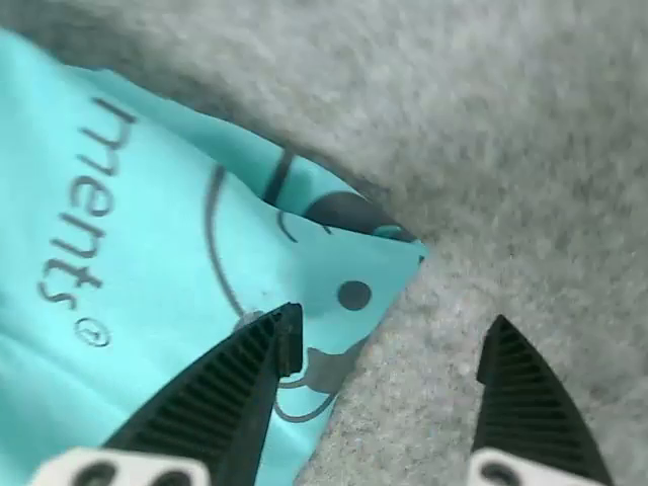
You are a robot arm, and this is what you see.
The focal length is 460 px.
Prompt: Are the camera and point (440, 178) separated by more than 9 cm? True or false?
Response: true

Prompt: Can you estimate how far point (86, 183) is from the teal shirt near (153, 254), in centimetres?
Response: Around 3.0 cm, point to point.

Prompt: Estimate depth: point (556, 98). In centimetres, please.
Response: The depth is 14.4 cm.

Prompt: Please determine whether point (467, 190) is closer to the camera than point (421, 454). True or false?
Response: true

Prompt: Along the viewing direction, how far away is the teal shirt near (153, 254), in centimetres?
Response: 15.0 cm from the camera.

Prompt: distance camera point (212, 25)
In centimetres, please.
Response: Point (212, 25) sits about 14.0 cm away.

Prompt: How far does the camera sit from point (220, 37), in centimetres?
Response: Around 14.2 cm.

